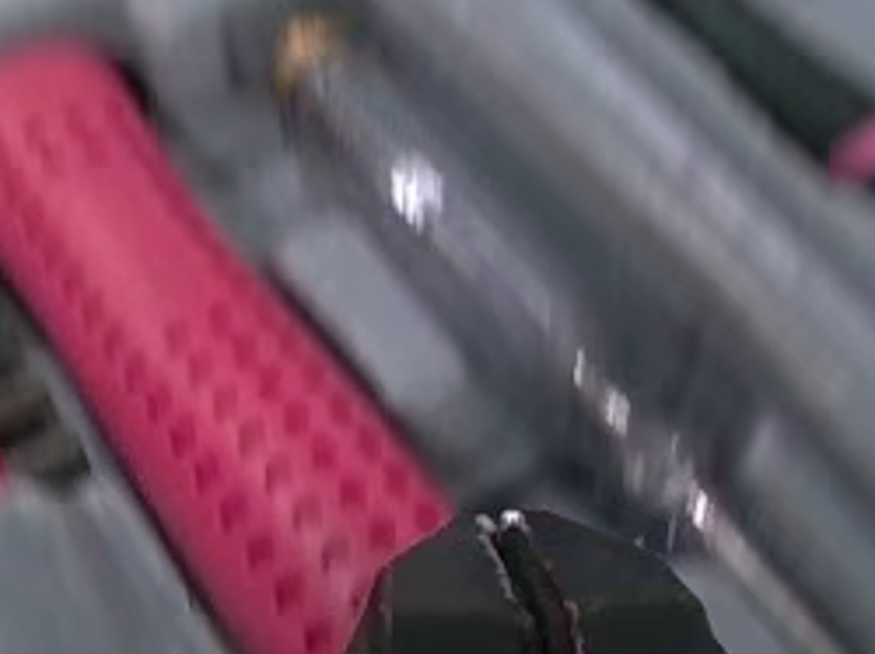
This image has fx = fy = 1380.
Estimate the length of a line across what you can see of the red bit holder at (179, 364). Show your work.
Physical size ≈ 2.1 cm
Edges: (99, 419), (275, 299)
Size in pixels = √((275 - 99)² + (419 - 299)²) = 213 px
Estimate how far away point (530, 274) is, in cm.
13.9
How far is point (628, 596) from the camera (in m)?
0.082
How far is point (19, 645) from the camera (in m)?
0.117
